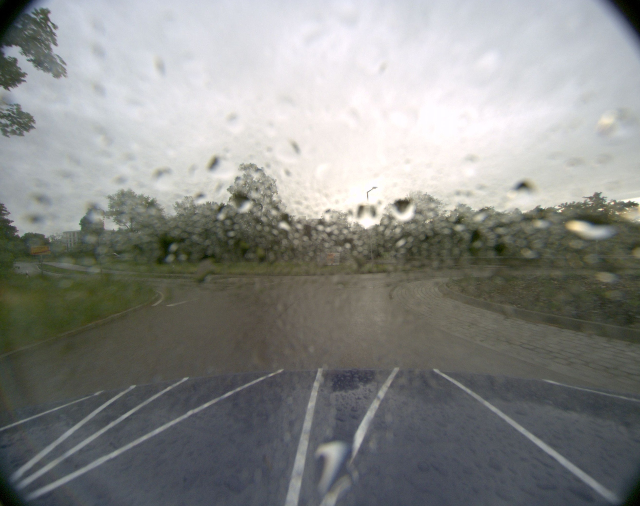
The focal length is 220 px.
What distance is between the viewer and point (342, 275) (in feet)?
68.9

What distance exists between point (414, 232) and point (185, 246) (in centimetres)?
5034

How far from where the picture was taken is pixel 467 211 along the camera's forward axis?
40.9 metres

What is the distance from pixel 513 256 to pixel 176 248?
6646 centimetres

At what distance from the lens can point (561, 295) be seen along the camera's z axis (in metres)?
6.66

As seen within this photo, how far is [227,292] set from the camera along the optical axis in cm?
1164

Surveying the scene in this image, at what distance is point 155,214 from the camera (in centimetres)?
5710

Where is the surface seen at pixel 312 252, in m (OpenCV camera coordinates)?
(-2.80, -0.81, 72.21)

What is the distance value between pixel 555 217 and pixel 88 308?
41309 millimetres

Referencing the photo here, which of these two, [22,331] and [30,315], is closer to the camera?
[22,331]

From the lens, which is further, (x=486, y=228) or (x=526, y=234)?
(x=486, y=228)

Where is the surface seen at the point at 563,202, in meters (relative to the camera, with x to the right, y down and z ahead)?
(34.90, -7.63, 32.41)

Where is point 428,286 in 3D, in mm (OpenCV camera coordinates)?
(5448, 1555, 11411)

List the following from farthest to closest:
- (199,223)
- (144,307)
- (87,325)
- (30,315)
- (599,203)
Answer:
1. (199,223)
2. (599,203)
3. (144,307)
4. (30,315)
5. (87,325)

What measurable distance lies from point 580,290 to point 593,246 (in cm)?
2639

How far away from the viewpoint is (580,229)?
24.7 m

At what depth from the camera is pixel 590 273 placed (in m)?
11.1

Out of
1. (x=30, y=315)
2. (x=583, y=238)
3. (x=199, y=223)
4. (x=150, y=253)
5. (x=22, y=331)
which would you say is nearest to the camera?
(x=22, y=331)

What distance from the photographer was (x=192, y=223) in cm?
5206

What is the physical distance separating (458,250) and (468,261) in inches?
290

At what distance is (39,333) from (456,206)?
51.2 metres

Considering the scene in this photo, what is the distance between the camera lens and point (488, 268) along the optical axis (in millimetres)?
23722

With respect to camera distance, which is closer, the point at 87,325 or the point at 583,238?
the point at 87,325
